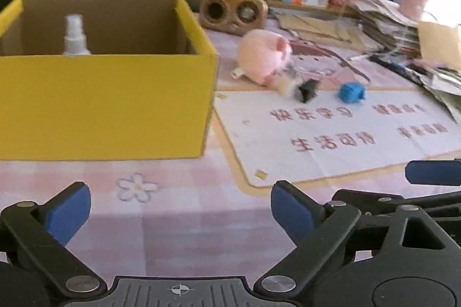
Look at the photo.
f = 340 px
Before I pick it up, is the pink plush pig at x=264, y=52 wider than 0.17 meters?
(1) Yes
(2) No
2
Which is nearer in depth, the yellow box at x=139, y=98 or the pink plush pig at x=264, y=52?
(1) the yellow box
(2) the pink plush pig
1
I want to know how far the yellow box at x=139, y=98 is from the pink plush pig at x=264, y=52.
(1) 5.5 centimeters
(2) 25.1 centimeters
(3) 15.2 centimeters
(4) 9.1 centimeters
2
